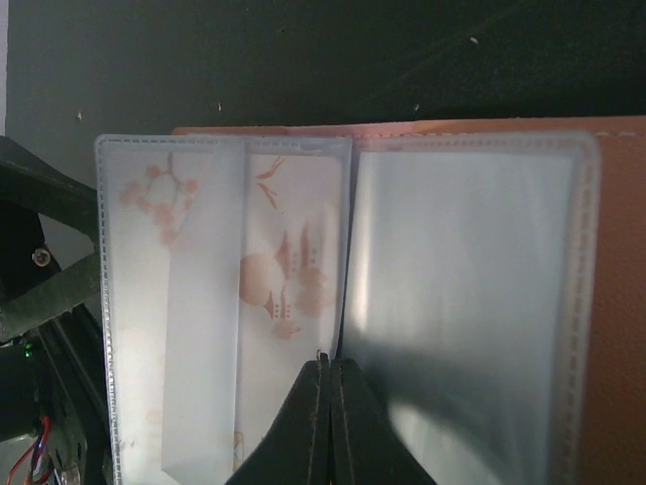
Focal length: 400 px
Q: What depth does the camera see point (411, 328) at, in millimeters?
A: 81 millimeters
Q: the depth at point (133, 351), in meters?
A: 0.114 meters
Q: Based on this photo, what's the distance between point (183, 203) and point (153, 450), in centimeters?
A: 7.9 centimeters
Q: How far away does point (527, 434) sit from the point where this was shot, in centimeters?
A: 6.8 centimeters
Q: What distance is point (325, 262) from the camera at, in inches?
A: 3.7 inches
